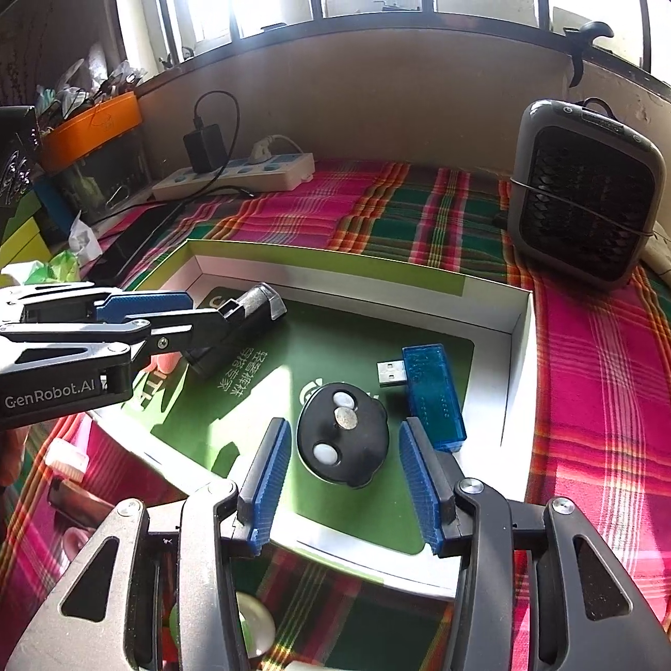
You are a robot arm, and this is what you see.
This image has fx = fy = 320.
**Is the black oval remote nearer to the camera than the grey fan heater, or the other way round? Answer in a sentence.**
That's the black oval remote.

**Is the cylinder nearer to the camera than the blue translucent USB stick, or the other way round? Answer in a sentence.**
That's the blue translucent USB stick.

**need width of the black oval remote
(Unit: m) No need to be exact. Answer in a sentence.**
It's about 0.04 meters across.

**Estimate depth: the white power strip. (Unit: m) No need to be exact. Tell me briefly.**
0.34 meters, roughly.

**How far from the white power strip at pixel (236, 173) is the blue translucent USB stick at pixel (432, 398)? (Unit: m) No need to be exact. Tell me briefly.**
approx 0.36 meters

